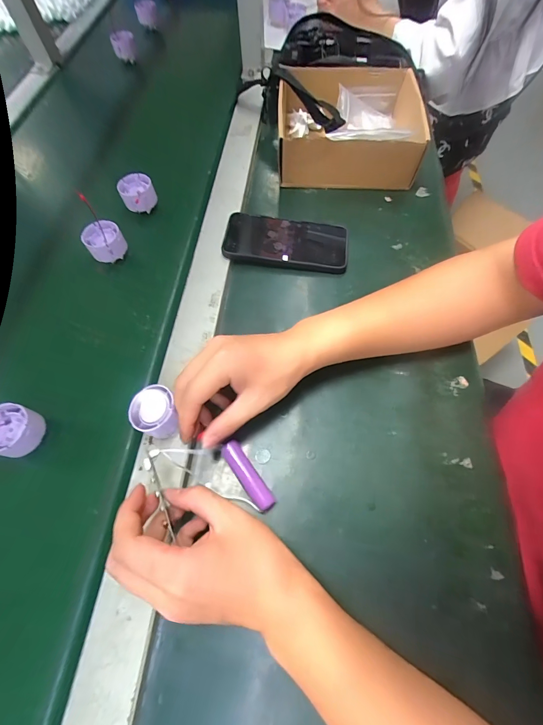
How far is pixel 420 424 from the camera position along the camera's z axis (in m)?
0.330

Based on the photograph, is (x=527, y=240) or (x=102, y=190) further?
(x=102, y=190)

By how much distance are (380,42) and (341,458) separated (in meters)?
0.686

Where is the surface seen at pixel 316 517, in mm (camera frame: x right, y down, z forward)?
(40, 140, 290)

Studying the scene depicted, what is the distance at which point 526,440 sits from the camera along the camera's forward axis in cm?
32.3

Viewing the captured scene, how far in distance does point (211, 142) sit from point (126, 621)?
38.29 inches

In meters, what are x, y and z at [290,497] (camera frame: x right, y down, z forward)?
(0.018, 0.125, 0.297)

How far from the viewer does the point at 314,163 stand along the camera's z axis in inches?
18.11

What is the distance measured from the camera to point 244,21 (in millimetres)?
595

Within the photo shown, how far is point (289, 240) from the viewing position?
0.426 m

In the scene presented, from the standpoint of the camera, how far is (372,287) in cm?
41.2

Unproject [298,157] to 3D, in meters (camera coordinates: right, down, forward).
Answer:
(0.038, -0.288, 0.452)

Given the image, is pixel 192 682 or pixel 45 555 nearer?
pixel 192 682

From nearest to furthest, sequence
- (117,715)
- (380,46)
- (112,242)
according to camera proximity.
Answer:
(117,715) → (112,242) → (380,46)

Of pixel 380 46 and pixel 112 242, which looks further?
pixel 380 46

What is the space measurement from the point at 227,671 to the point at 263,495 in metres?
0.124

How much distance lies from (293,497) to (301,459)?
36mm

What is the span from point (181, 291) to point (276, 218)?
167mm

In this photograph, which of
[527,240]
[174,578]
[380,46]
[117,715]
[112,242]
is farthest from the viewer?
[380,46]

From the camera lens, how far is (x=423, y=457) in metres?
0.316

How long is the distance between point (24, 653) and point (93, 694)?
0.599m

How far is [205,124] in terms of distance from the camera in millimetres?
798

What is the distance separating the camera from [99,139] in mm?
739
